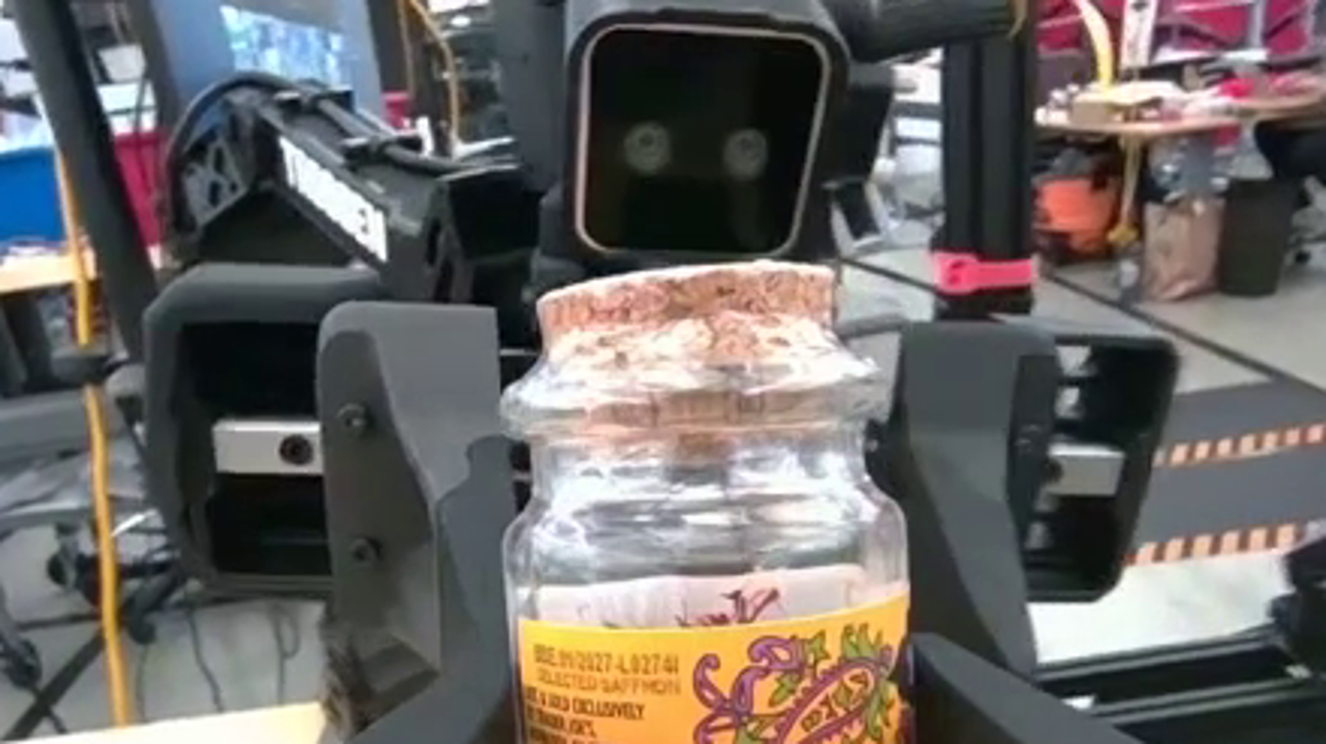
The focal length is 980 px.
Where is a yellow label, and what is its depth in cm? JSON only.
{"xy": [724, 727], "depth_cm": 8.1}
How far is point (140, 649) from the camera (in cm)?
260.4
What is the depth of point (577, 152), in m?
0.17
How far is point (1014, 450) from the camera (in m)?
0.17
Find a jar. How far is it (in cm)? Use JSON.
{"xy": [703, 537], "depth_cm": 8.2}
